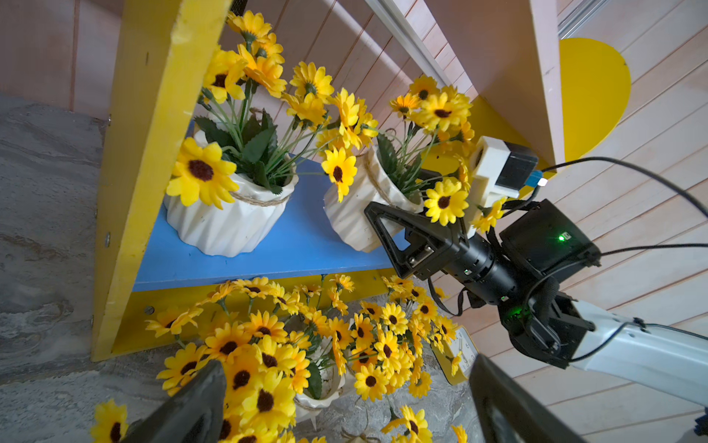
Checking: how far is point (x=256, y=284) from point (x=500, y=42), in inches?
10.9 inches.

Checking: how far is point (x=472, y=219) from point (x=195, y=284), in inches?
9.5 inches.

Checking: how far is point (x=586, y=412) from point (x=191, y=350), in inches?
34.4 inches.

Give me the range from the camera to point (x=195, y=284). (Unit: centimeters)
20.0 centimeters.

